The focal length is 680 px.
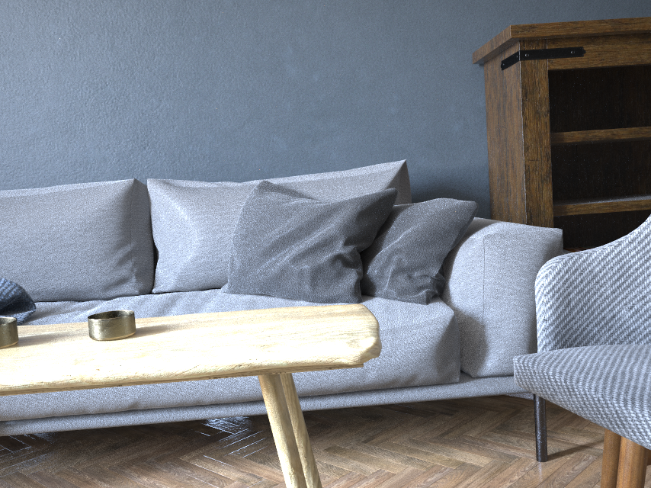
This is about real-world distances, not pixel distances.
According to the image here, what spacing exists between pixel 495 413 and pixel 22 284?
59.6 inches

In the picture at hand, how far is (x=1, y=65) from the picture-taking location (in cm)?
243

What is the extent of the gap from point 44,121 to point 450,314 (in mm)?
1669

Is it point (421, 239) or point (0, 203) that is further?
point (0, 203)

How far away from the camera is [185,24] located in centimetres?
244

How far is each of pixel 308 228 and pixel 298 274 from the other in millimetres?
131

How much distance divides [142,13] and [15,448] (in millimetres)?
1524

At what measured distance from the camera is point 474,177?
2.53 m

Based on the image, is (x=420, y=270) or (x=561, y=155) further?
(x=561, y=155)

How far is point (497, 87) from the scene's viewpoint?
2.33m

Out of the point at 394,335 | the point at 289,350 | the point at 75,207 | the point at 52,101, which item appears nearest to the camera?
the point at 289,350

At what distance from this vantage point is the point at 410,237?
179cm

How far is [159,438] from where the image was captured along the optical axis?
2.06 m

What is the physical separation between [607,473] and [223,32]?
1.91 m

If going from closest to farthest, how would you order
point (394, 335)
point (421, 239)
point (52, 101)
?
1. point (394, 335)
2. point (421, 239)
3. point (52, 101)

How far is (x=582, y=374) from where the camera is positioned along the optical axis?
1.08 metres

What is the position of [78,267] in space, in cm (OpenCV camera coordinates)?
(-77, 7, 212)

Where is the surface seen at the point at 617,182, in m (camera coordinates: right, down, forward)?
(1.09, -0.23, 2.51)

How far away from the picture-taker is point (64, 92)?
2450 mm

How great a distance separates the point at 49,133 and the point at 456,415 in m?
1.73

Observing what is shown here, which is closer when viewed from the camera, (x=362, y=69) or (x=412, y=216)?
(x=412, y=216)

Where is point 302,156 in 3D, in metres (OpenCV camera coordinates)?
(-0.09, -0.32, 2.50)

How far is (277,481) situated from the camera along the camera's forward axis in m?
1.70
